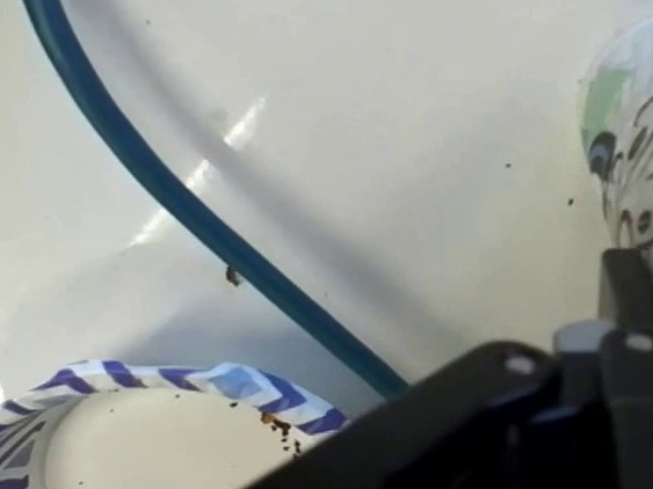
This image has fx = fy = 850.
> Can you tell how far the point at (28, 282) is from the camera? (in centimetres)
28.9cm
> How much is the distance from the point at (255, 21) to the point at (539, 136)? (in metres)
0.090m
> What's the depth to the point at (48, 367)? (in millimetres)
306mm
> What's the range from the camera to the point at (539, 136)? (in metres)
0.256m
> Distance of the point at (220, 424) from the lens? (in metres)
0.315m
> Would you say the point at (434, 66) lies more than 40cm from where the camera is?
No
